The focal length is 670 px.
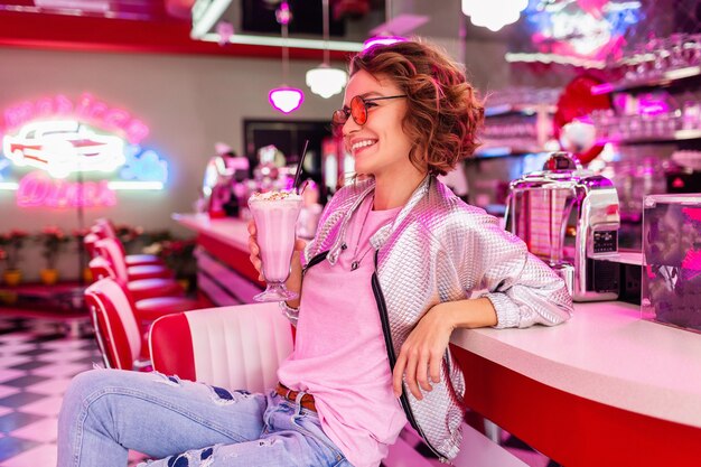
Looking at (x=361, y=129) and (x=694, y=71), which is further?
(x=694, y=71)

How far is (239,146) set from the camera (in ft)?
31.8

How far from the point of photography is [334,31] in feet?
30.8

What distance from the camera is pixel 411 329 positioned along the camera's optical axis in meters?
1.37

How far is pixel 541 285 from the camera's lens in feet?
4.47

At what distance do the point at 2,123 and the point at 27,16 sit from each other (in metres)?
1.43

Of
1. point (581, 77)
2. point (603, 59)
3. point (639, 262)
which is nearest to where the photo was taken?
point (639, 262)

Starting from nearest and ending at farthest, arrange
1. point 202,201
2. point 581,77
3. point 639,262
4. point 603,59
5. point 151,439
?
point 151,439 → point 639,262 → point 581,77 → point 603,59 → point 202,201

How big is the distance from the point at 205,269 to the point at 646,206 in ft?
17.3

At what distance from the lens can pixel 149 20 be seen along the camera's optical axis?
8273 millimetres

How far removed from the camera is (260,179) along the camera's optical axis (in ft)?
19.9

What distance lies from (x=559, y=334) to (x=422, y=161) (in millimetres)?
474

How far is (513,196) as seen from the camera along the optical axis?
1.92 metres

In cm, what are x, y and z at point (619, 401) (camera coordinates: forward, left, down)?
(103, -41, 26)

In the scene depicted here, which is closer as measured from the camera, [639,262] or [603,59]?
[639,262]

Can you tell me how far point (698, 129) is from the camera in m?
5.00

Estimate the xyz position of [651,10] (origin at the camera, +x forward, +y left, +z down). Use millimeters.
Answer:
(6035, -2696, -1998)

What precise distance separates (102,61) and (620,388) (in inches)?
355

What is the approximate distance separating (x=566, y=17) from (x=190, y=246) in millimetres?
5504

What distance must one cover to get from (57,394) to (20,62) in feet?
18.2

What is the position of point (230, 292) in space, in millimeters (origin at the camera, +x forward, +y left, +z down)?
(5129, 917, 452)

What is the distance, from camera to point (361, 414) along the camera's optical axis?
139 centimetres

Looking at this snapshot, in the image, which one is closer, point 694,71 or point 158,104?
point 694,71
